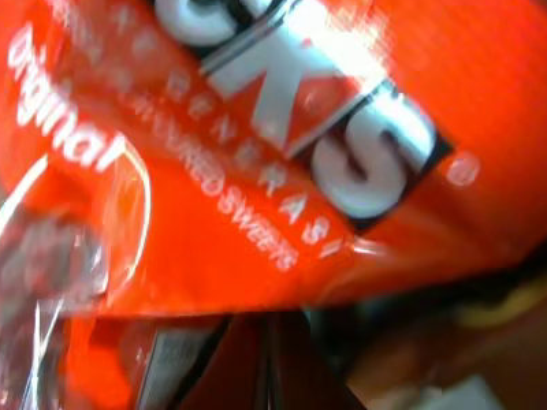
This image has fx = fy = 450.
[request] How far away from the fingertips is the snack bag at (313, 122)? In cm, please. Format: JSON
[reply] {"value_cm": 5.2}
